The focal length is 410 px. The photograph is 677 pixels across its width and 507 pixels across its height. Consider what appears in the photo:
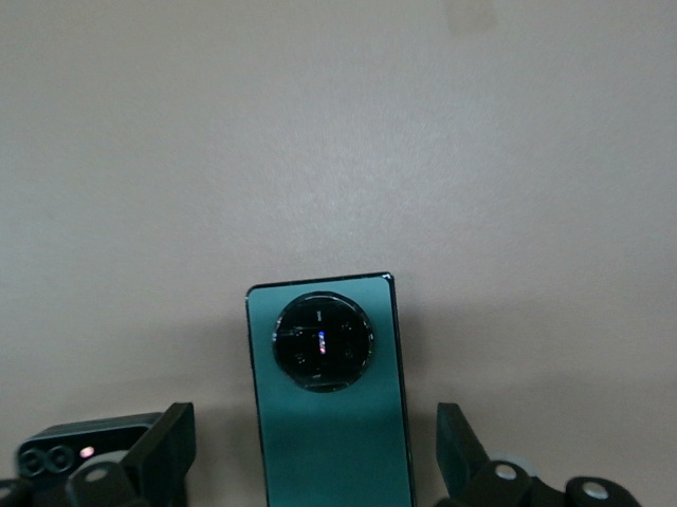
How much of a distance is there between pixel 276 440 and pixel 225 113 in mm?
158

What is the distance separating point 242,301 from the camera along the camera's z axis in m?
0.21

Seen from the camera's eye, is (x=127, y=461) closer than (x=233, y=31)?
Yes

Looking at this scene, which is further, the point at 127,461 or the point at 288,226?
the point at 288,226

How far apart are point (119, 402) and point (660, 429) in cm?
27.0

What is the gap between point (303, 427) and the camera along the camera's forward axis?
176 millimetres

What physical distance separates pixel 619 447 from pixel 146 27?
0.32 metres

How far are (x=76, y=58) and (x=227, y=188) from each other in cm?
10.3

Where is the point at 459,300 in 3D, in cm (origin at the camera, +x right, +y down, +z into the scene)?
(5.8, 2.1, 20.2)

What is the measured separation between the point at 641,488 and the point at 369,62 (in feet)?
0.81

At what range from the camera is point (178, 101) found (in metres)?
0.21

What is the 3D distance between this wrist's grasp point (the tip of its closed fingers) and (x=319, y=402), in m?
0.01

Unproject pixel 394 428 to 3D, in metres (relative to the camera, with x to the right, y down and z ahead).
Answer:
(0.022, 0.073, 0.176)

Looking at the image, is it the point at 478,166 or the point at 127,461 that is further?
the point at 478,166

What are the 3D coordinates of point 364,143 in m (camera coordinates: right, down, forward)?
(0.011, -0.057, 0.203)

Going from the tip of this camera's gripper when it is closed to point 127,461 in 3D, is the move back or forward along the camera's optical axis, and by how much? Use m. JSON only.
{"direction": "back", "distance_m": 0.050}

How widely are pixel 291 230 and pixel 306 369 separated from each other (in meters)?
0.07

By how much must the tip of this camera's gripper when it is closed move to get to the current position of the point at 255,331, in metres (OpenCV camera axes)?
(-0.027, -0.031, 0.012)

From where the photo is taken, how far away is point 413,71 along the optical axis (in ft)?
0.66

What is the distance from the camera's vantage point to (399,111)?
0.20 m

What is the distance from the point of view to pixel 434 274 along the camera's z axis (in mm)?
202

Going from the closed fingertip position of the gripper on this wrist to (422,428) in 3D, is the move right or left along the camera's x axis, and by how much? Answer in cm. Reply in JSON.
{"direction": "right", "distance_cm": 5.0}

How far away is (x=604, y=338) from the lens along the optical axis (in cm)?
19.9

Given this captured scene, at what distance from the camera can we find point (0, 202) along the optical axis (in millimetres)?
210

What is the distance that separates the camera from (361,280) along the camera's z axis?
17.5 centimetres
